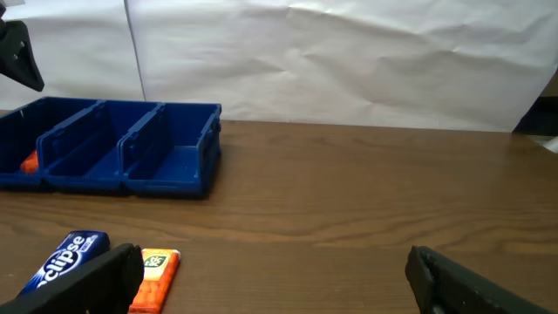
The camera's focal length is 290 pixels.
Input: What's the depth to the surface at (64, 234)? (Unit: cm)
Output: approximately 32.3 centimeters
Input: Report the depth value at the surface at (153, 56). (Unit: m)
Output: approximately 0.535 meters
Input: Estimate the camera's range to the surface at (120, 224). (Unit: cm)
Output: approximately 34.1 centimeters
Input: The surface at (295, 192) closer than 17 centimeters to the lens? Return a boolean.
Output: false
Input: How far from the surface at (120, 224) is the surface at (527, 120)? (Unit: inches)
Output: approximately 31.2 inches
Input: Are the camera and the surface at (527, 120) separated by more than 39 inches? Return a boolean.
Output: false
